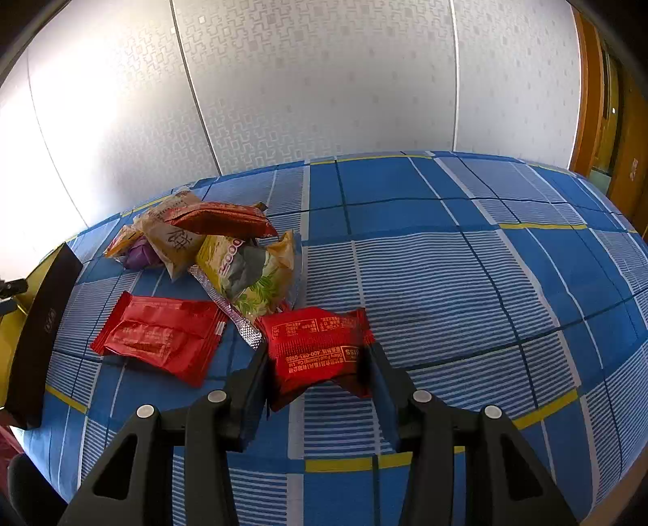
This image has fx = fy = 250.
**Find the depth of pixel 310,141. In mm, please.**
roughly 330 millimetres

**With pixel 462,355 as zero, what's the depth of pixel 241,205? In mm, please.**
roughly 46 millimetres

**Which is more close to camera, the cloth seen at 466,283 or pixel 296,430?**
pixel 296,430

**Which of pixel 506,365 and pixel 318,93 is at the front, depth-wise?**
pixel 506,365

**Looking at this photo, what's the depth of pixel 467,238? In mm, please.**
roughly 174 millimetres

